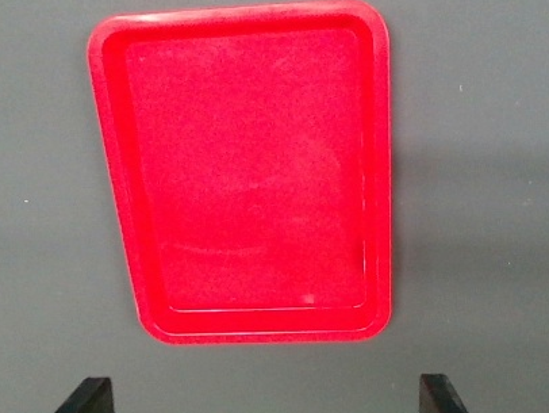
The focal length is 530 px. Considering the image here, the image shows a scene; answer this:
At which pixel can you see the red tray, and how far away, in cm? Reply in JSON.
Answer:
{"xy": [108, 152], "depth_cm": 50.2}

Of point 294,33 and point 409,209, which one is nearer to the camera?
point 294,33

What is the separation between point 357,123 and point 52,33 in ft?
0.97

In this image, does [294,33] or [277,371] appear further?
[277,371]

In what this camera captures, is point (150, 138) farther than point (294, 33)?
Yes

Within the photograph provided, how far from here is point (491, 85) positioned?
0.47 m

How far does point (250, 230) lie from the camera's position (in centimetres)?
54.1

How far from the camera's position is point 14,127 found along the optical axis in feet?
1.74

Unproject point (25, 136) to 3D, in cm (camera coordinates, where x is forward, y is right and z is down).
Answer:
(53.2, -24.7, -7.0)

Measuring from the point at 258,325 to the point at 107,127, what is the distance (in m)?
0.25

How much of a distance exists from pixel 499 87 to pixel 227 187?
0.27 metres

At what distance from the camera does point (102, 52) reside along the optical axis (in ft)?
1.54

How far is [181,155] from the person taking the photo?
0.52 metres

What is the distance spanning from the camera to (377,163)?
0.49 meters

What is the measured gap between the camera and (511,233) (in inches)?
20.22

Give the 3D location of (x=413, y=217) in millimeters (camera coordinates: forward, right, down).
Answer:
(519, 139, 11)

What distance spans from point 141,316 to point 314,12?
0.35 m

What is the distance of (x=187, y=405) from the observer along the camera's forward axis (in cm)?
62.9
